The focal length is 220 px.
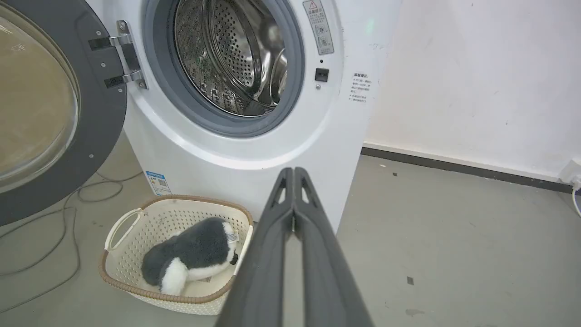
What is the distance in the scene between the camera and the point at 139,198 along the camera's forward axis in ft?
2.568

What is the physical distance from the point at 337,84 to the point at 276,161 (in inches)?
8.70

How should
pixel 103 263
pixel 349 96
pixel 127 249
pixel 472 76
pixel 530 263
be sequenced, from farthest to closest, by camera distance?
1. pixel 472 76
2. pixel 530 263
3. pixel 127 249
4. pixel 103 263
5. pixel 349 96

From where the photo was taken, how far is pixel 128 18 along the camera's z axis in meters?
0.422

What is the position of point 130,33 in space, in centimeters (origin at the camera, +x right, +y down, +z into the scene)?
(-32.1, -26.4, 43.6)

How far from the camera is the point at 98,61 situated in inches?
16.04

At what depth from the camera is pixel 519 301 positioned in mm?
537

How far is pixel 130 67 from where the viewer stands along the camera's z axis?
0.465 metres

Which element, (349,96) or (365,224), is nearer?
(349,96)

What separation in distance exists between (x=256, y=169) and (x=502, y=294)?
28.42 inches

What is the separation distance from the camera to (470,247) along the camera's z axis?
66.5 centimetres

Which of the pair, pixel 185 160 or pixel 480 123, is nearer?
pixel 185 160

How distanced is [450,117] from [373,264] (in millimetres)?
625

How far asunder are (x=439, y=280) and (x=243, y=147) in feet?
2.061

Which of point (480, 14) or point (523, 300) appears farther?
point (480, 14)

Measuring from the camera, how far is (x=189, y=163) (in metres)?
0.600

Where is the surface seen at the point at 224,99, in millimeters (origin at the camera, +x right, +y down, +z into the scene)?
(-227, -225, 776)

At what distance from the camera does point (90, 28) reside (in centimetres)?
37.9

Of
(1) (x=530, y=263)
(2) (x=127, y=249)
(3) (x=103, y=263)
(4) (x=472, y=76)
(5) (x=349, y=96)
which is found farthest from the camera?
(4) (x=472, y=76)

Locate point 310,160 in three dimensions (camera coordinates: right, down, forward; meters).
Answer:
(0.046, -0.007, 0.482)

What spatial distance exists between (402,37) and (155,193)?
3.203ft

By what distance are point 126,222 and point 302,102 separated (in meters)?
0.719

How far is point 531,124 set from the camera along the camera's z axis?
75.9 centimetres
